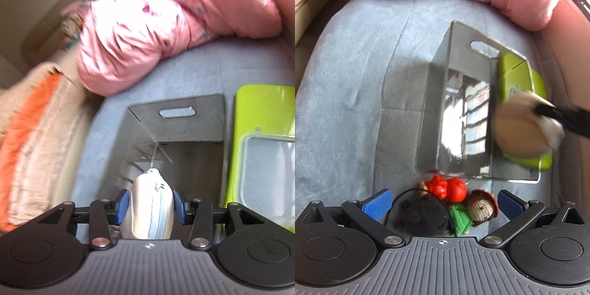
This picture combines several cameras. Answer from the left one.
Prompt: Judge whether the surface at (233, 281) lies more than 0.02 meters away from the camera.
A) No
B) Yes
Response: B) Yes

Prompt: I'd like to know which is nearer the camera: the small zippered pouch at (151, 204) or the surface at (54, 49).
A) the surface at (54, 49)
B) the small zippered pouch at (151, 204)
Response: B) the small zippered pouch at (151, 204)

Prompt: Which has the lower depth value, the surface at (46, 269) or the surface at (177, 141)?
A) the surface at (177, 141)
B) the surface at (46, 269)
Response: B) the surface at (46, 269)

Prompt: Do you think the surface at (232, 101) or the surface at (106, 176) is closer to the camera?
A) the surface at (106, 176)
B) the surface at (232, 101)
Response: A) the surface at (106, 176)

